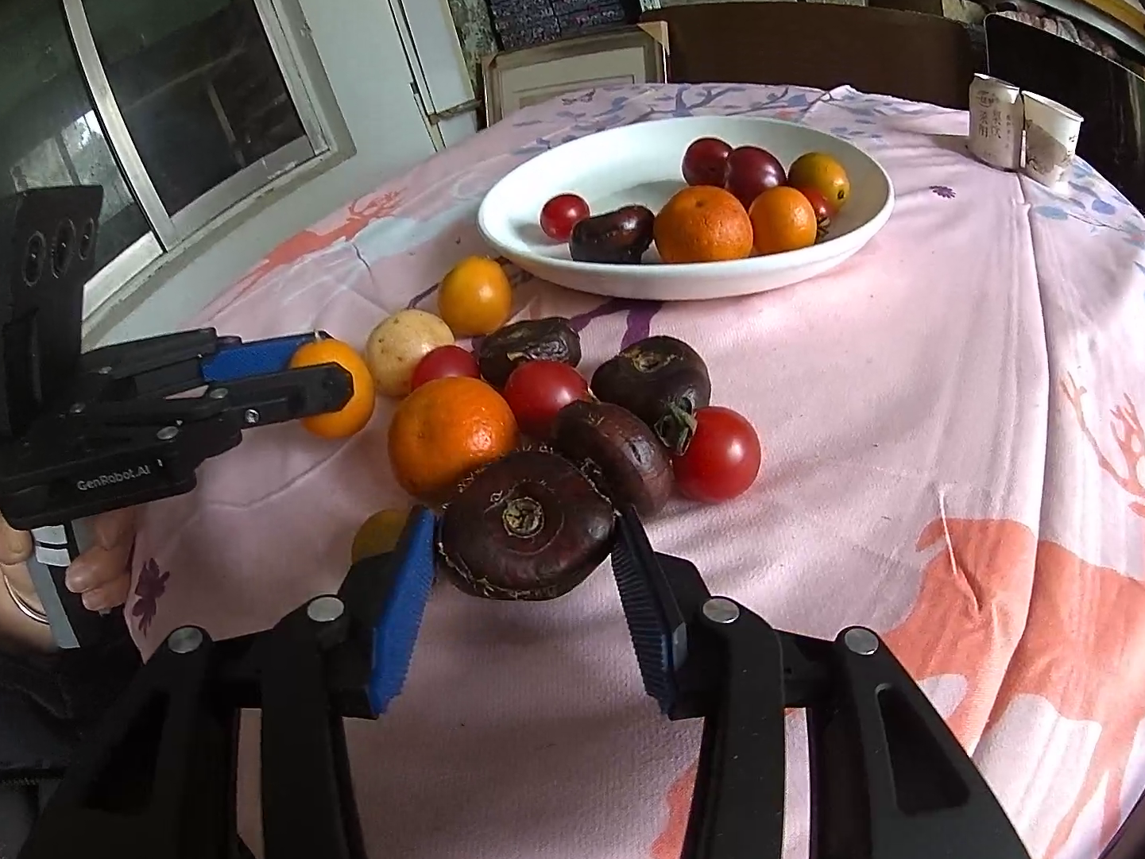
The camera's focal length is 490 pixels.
Operator: Teleop here, how wide is the dark chestnut at x=528, y=528 so I can set the jaws? I need it in metres. Return JSON.
Robot: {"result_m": 0.041}
Operator: Find the distance between the white plate at x=612, y=169 and the red tomato at x=537, y=388. I need it in metres. Return JSON.
Robot: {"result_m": 0.259}
